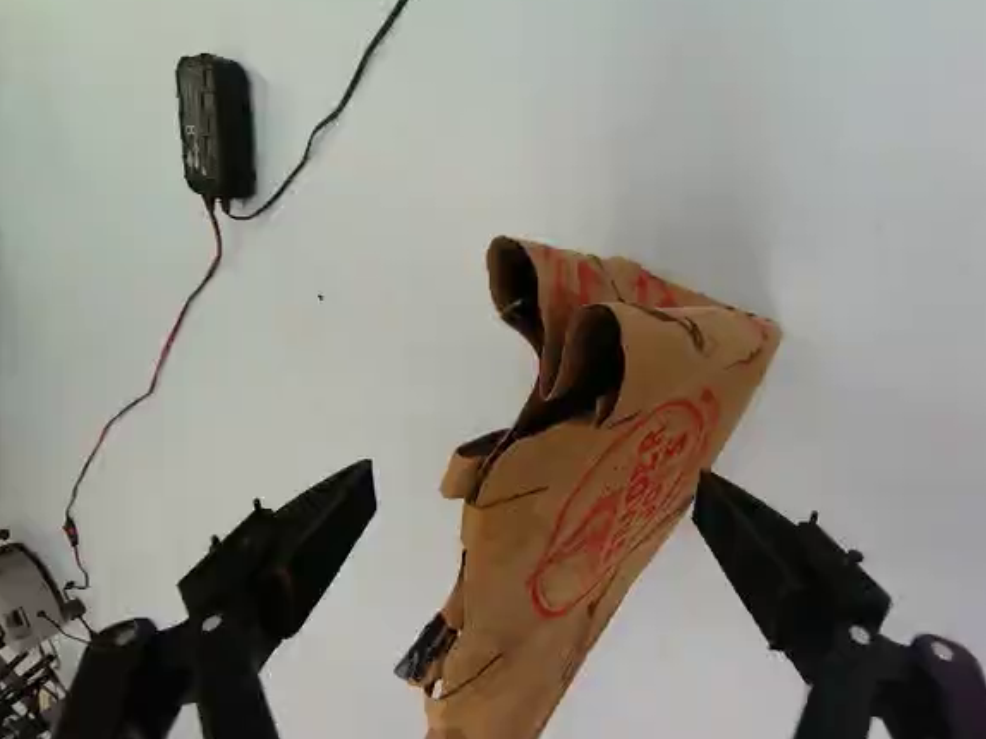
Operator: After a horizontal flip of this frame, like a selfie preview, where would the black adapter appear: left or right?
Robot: right
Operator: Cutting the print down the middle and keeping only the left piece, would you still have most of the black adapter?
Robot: yes
